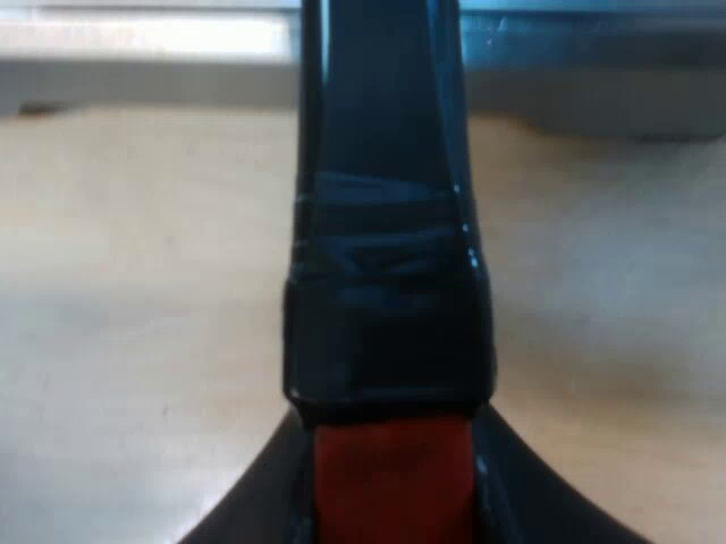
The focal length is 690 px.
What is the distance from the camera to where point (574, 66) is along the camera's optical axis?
193 mm

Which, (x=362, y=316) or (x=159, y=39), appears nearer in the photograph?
(x=362, y=316)

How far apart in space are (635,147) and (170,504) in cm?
20.3

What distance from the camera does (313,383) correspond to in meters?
0.086

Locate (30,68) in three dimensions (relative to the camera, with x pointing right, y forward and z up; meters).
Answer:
(-0.098, 0.200, 0.062)

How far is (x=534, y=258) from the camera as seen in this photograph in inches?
9.51

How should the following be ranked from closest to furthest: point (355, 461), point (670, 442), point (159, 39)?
point (355, 461) → point (159, 39) → point (670, 442)

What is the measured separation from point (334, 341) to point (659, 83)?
15.4 centimetres

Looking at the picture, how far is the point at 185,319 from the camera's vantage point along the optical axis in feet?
0.796

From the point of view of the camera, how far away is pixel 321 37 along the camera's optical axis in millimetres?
91

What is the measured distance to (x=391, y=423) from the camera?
0.086 meters

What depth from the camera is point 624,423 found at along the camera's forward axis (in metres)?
0.237

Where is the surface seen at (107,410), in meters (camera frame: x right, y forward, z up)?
(-0.092, 0.241, -0.044)

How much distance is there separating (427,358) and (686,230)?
18.7 cm

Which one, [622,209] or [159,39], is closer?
[159,39]

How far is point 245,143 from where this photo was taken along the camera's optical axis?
247mm

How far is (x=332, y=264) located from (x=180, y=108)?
153mm

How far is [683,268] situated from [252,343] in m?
0.151

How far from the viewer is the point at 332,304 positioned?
0.087 m

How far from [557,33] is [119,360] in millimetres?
175

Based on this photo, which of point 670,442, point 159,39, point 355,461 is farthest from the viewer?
point 670,442

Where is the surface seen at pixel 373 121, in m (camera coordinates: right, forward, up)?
(0.000, 0.090, 0.021)
